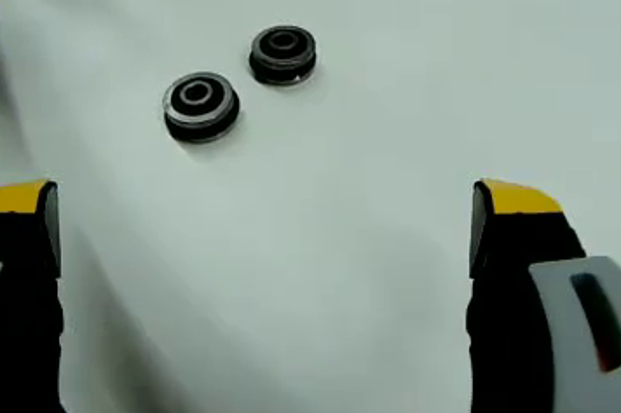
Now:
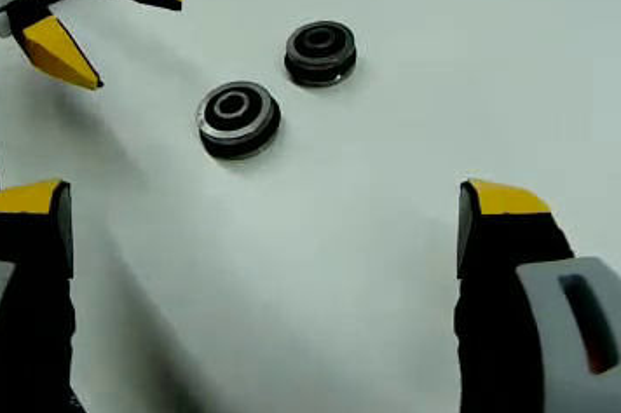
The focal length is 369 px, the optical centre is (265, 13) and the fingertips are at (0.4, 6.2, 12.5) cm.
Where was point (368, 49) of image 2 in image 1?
[329, 55]
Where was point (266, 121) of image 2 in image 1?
[226, 111]
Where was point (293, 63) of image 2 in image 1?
[257, 61]
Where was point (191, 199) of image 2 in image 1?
[152, 176]
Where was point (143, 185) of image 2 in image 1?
[107, 158]
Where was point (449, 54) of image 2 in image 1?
[405, 68]
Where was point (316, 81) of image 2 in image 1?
[277, 79]
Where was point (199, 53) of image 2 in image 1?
[170, 41]
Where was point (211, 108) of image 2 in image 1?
[178, 94]
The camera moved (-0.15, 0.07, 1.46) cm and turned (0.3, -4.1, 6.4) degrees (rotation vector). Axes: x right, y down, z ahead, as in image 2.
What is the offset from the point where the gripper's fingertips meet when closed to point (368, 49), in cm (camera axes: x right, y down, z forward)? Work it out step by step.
Same point in image 1: (329, 55)
Lens distortion: small
Corrected for the turn = (329, 55) rotated by (-0.3, 4.1, -6.4) degrees = (361, 49)
Parallax in x = 361 − 368 = -7 px, too small to triangulate
Estimated depth ≈ 23.2 cm
Right of the camera ≈ 6.7 cm
Down from the camera ≈ 2.3 cm
Offset = (right, down, depth) − fingertips = (6.7, 2.3, 23.2) − (0.4, 6.2, 12.5) = (6.3, -3.9, 10.7) cm
Would closing now pinch that exact spot? no
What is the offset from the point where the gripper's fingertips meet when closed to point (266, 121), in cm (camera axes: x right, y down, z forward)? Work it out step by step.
Same point in image 1: (226, 111)
Lens distortion: small
Corrected for the turn = (226, 111) rotated by (-0.3, 4.1, -6.4) degrees = (264, 115)
Parallax in y = 115 − 121 = -6 px, too small to triangulate
Estimated depth ≈ 18.1 cm
Right of the camera ≈ 0.1 cm
Down from the camera ≈ 5.5 cm
Offset = (right, down, depth) − fingertips = (0.1, 5.5, 18.1) − (0.4, 6.2, 12.5) = (-0.3, -0.7, 5.6) cm
Would closing now pinch that exact spot? no
